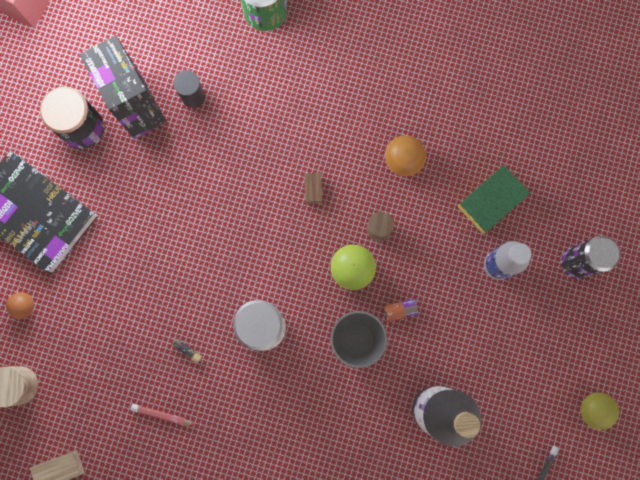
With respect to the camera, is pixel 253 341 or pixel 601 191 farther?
pixel 601 191

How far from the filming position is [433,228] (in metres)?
1.374

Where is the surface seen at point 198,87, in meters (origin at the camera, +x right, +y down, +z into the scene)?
(-0.194, -0.244, 1.336)

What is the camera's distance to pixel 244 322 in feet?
4.082

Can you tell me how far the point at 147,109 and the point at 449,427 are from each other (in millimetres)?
663

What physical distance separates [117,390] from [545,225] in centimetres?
74.5

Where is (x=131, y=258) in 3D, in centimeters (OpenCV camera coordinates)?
(-30.9, 3.0, 136.9)

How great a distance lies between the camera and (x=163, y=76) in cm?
141.1

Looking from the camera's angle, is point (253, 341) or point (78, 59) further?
point (78, 59)

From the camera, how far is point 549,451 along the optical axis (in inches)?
52.14

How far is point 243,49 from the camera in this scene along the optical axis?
141.7 centimetres

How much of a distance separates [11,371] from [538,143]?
3.014ft

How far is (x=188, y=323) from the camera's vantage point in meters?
1.354

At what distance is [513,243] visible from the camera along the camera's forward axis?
4.099 ft

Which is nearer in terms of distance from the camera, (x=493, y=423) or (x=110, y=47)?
(x=110, y=47)

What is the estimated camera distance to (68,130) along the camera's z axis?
50.67 inches

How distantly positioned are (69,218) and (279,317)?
391mm

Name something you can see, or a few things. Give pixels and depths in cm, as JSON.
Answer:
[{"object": "battery", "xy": [401, 310], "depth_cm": 133.0}, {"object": "block", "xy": [59, 468], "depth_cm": 129.6}]
